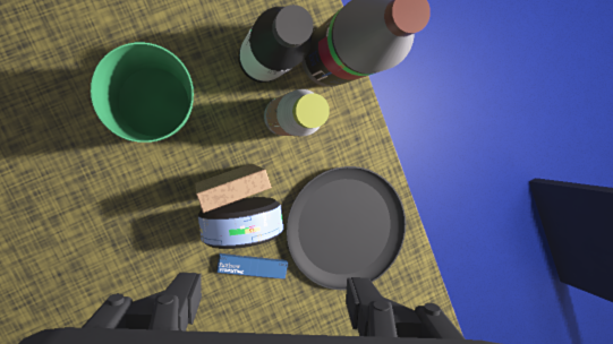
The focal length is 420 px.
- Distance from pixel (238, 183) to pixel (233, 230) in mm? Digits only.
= 45
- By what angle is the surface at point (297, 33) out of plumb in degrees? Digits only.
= 90
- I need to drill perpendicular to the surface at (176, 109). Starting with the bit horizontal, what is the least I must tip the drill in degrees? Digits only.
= 90
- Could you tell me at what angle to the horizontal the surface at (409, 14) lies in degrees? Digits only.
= 0
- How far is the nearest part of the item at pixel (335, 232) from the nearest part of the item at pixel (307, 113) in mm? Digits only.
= 56
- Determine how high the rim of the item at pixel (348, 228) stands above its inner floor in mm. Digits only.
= 9
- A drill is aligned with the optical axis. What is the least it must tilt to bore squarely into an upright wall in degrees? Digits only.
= 73
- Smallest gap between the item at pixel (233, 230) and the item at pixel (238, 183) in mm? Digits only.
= 6
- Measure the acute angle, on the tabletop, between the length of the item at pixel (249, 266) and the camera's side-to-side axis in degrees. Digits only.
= 10
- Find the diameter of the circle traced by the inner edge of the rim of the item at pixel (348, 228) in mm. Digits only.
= 145
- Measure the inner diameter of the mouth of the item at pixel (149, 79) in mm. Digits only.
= 77
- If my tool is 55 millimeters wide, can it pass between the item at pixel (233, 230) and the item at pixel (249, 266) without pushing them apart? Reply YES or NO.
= NO
